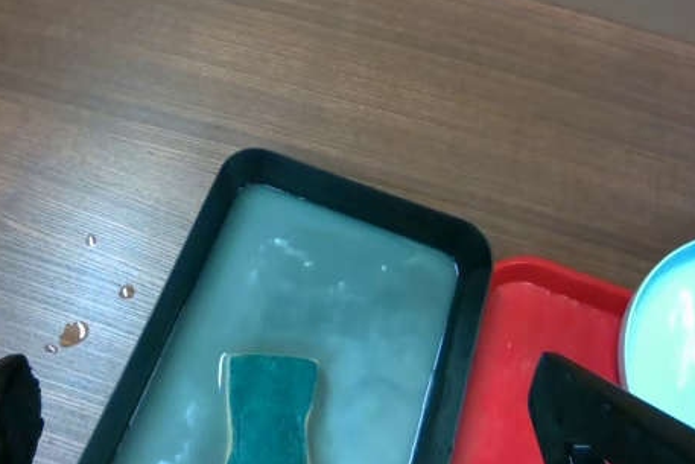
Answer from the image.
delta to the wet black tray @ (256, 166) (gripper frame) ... 20 millimeters to the left / 58 millimeters down / 260 millimeters forward.
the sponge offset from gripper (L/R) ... 6 millimeters to the left.
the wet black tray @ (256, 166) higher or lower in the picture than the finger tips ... Higher.
